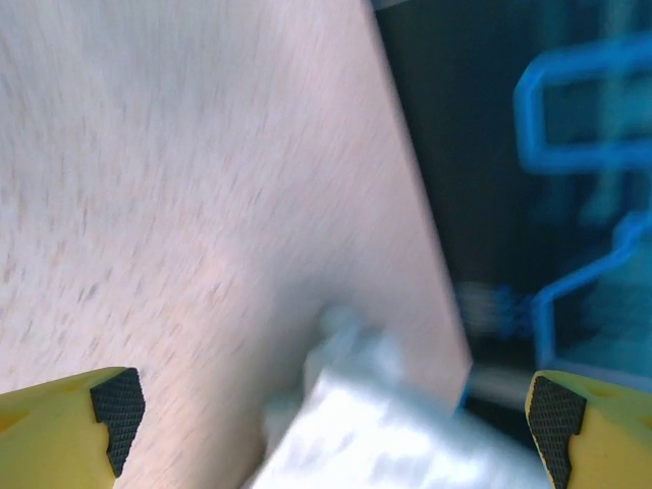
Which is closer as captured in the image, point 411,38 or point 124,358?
point 124,358

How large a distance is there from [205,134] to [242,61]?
70mm

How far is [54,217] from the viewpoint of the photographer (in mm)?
203

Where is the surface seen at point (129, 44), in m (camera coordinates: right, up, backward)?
(-0.115, 0.117, -0.229)

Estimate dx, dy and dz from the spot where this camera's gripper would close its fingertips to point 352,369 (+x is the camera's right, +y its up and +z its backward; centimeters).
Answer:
(1.6, -4.8, -16.7)

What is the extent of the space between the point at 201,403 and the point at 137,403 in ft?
0.693

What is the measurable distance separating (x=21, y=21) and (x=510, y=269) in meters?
0.656

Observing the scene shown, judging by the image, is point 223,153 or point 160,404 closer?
point 160,404

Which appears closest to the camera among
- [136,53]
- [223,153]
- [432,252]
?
[136,53]

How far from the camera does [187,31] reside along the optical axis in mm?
259

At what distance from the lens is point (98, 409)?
3.08 inches

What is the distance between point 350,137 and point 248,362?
0.251 meters

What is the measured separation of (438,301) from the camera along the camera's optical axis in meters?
0.668

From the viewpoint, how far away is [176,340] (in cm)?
26.5

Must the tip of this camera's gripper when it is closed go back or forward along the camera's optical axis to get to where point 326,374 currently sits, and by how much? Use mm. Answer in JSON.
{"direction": "forward", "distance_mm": 155}

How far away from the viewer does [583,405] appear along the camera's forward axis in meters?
0.073

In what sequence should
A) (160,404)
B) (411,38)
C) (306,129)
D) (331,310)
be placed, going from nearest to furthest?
(160,404) < (306,129) < (331,310) < (411,38)

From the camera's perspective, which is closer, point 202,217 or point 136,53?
point 136,53

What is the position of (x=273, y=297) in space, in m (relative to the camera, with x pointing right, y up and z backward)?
(-0.045, -0.046, -0.340)

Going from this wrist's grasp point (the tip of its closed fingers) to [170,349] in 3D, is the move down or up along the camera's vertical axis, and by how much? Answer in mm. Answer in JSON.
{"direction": "down", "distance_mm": 36}

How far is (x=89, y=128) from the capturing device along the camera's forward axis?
0.214 metres

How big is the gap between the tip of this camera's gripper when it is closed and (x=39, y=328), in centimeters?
18.3

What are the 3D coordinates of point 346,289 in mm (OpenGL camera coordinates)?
(23, -50, -434)

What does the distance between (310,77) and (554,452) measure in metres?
0.348

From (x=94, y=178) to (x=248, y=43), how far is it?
0.160 meters

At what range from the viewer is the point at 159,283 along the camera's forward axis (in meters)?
0.253

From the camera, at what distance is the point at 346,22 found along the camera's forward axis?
405mm
